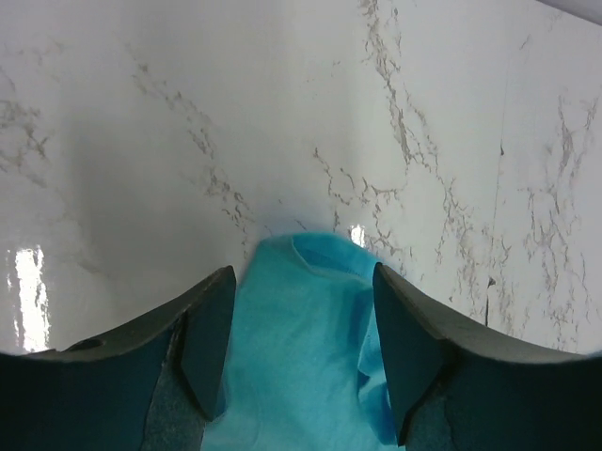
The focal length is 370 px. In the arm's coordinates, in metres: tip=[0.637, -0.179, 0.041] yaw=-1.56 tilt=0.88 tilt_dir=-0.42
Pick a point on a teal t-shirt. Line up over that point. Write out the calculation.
Teal t-shirt: pixel (306, 385)
Spot straight below the gripper: (285, 265)
Error right in the image ≈ 0.011 m
Error up in the image ≈ -0.062 m
Image right, in the arm's axes = (cos(yaw), sin(yaw)) = (cos(-1.56), sin(-1.56)) = (0.011, -1.000)
Image up, in the arm's axes = (-sin(yaw), cos(yaw)) = (1.000, 0.011)
Move = error right × image right + error up × image up = 0.011 × (0.011, -1.000) + (-0.062) × (1.000, 0.011) = (-0.062, -0.012) m
New position = tip + move = (0.637, -0.179) + (-0.062, -0.012) = (0.575, -0.191) m
Length of the move = √((-0.062)² + (-0.012)²) = 0.063 m
Lined up to begin with (within 0.02 m)? 0.063 ≥ 0.02, so no
